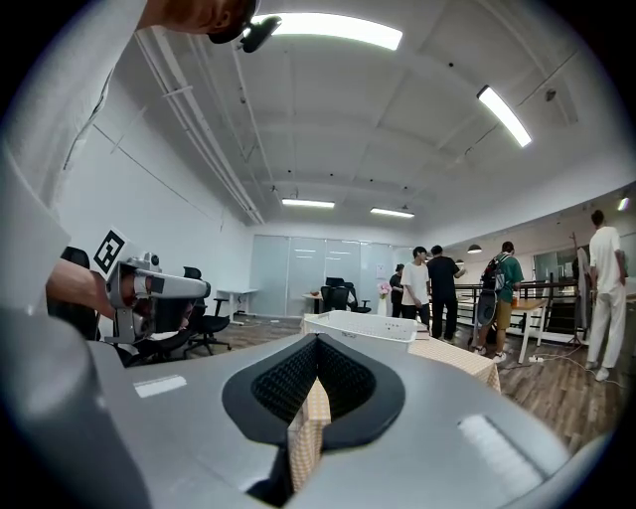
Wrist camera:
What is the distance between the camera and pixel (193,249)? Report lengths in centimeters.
200.3 centimeters from the camera.
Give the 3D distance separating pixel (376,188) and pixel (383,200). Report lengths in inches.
Roughly 27.8 inches.
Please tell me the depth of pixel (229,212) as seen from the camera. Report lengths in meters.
I'd estimate 3.079 meters.
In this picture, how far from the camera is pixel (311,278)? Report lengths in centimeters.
It's about 407.4 centimeters away.
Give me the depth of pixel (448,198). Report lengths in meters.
The camera is 3.132 meters from pixel (448,198).
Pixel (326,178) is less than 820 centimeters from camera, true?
Yes
